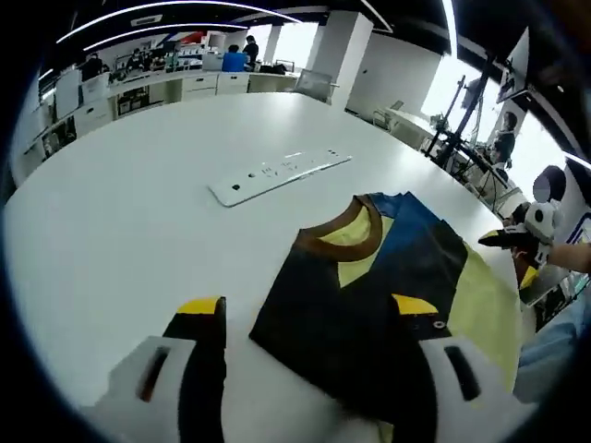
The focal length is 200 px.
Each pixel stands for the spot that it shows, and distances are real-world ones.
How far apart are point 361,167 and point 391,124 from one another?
8.147ft

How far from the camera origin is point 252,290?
0.508 ft

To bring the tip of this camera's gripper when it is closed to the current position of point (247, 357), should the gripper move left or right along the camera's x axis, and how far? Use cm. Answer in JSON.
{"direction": "left", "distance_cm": 4.0}

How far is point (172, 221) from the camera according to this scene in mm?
179

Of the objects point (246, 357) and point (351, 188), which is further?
point (351, 188)

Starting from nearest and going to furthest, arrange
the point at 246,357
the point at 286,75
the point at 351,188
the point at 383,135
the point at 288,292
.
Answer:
the point at 246,357 < the point at 288,292 < the point at 351,188 < the point at 383,135 < the point at 286,75

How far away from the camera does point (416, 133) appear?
185.4cm

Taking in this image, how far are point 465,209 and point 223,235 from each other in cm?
57.8

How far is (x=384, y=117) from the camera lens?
2.593 m

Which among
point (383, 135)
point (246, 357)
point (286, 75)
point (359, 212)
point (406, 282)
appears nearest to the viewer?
point (246, 357)

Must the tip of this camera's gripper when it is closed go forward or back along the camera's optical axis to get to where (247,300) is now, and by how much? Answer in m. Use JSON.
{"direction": "forward", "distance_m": 0.022}

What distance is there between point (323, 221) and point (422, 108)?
15.957 ft

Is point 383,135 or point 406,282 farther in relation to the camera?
point 383,135

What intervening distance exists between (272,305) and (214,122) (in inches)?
16.97

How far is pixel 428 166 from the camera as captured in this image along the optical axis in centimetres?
55.7

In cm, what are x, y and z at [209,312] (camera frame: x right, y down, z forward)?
(-5.1, 5.1, 8.5)

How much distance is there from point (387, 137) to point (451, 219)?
0.445 meters

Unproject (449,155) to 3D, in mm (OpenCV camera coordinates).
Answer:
(735, -312, 755)

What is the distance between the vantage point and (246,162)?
28.8cm

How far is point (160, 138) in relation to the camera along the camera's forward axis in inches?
11.62

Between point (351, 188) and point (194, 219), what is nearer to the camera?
point (194, 219)

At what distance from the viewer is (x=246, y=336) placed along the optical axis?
4.89 inches

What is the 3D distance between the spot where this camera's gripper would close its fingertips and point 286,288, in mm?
35

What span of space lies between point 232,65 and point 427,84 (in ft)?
13.431

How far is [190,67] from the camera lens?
3.101 meters

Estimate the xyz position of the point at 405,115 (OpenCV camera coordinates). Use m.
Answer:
(1.338, -1.338, 2.080)

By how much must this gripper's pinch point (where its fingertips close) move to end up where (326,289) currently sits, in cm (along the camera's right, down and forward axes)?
(2.2, 1.5, 4.2)
